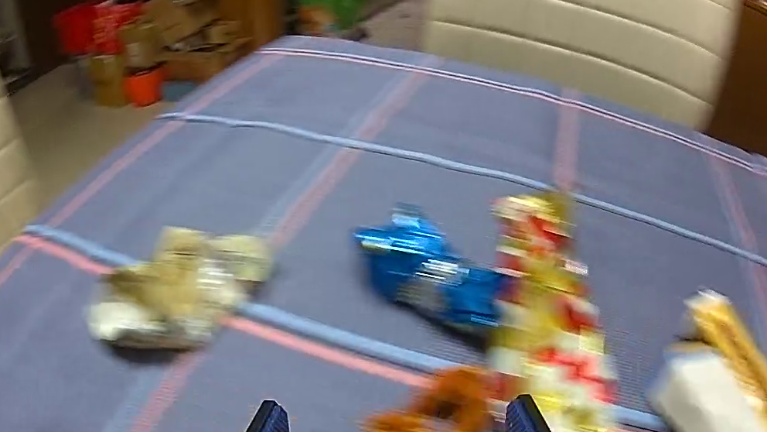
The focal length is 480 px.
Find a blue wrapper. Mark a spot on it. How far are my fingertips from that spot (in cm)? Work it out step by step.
Where the fingertips would meet: at (400, 417), depth ≈ 12.9 cm
Blue wrapper: at (416, 267), depth ≈ 21.5 cm
Forward = object depth - fingertip depth = 21.5 - 12.9 = 8.6 cm
Right of the fingertips ≈ 0.8 cm
Down from the fingertips ≈ -4.5 cm
Total distance = √(forward² + right² + down²) = √(8.6² + 0.8² + (-4.5)²) = 9.7 cm
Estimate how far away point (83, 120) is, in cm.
195.7
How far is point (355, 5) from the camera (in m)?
2.308
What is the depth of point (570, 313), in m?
0.208
